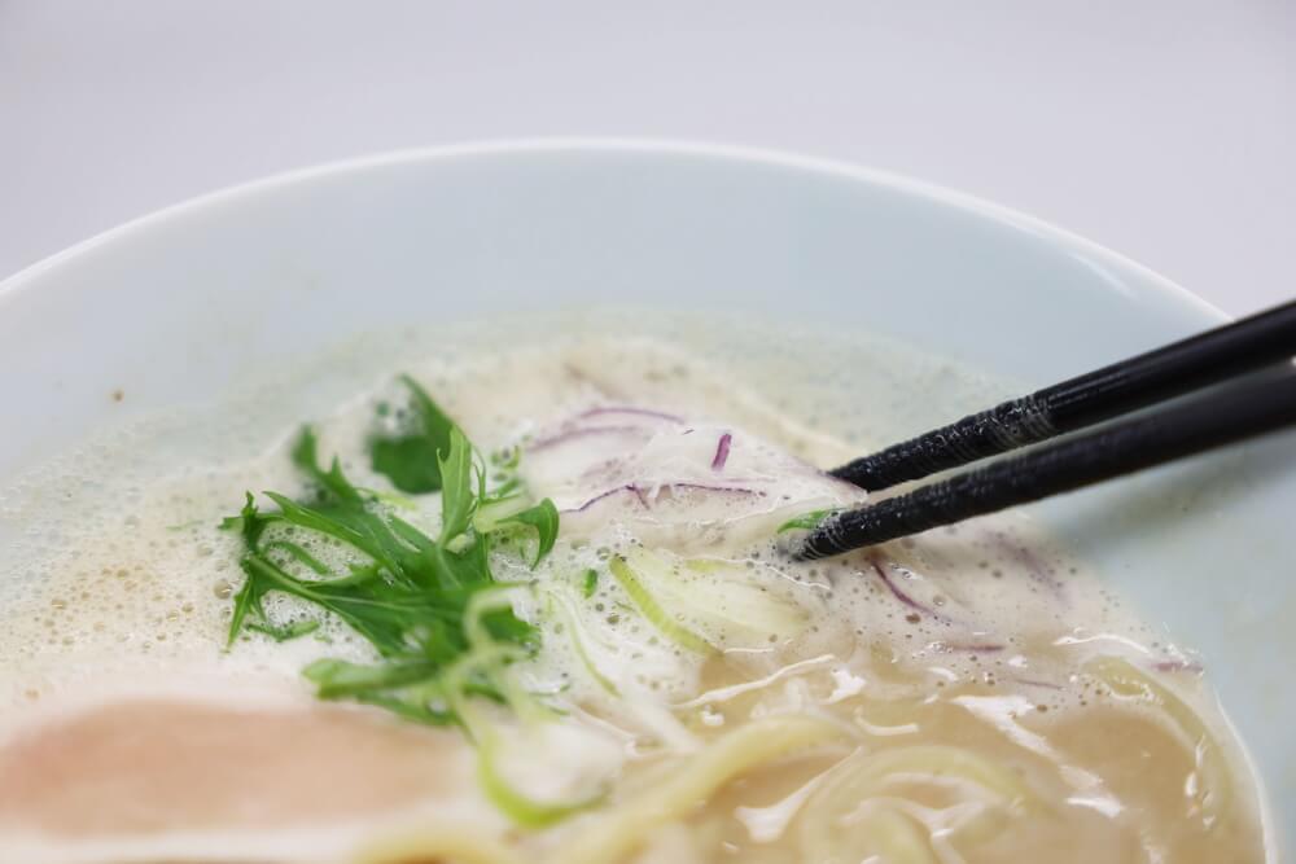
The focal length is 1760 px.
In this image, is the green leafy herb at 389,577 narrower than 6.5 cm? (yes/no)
Yes.

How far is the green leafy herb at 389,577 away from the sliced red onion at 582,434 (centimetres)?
4.3 cm.

